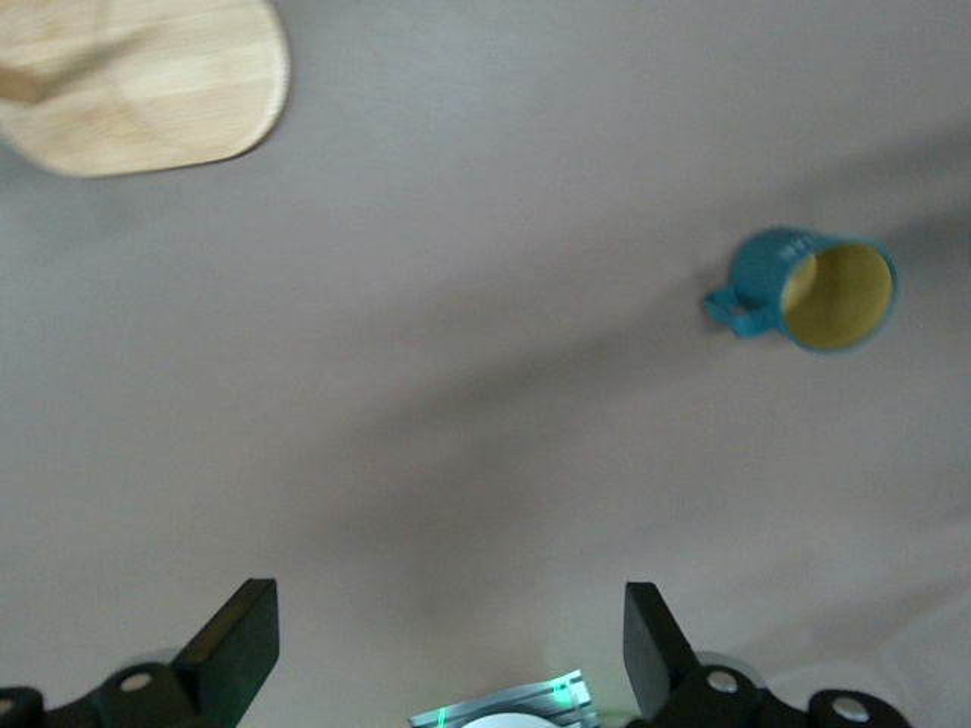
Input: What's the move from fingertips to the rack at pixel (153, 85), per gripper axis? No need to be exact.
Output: left 23cm, then up 24cm, then forward 28cm
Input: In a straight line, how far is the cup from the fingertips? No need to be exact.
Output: around 43cm
